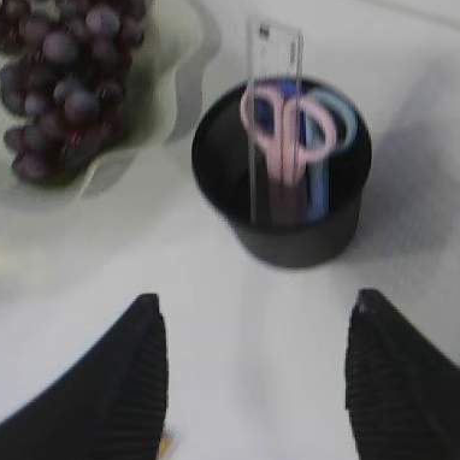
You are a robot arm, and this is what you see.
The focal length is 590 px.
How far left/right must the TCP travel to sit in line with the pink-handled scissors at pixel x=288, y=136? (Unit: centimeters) 2.0 centimeters right.
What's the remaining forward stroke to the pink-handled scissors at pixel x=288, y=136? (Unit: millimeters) 169 millimeters.
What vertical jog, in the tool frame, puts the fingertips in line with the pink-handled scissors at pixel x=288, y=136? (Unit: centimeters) 2.3 centimeters down.
